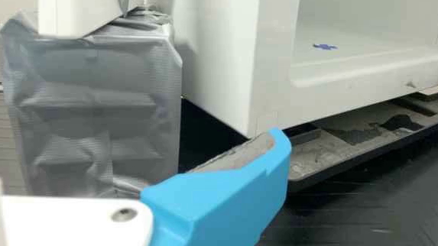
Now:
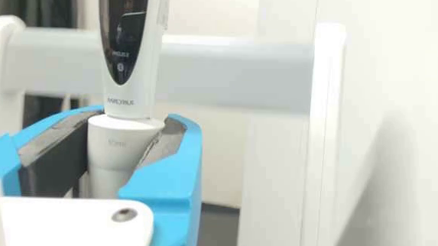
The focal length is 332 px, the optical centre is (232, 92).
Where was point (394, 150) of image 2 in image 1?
out of view
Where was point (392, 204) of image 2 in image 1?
out of view
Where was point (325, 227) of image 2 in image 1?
out of view
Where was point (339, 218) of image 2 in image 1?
out of view
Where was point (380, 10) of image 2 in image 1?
out of view
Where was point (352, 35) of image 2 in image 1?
out of view
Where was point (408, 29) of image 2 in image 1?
out of view
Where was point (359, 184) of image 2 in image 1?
out of view
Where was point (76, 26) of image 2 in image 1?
out of view
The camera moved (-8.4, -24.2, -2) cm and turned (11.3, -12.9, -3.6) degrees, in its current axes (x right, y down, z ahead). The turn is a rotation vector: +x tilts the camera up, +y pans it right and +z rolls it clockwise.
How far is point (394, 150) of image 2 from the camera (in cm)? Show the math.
In image 1: out of view, so can't triangulate
Estimated depth ≈ 25.7 cm
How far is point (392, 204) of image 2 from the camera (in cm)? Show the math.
In image 1: out of view, so can't triangulate
Estimated depth ≈ 25.8 cm
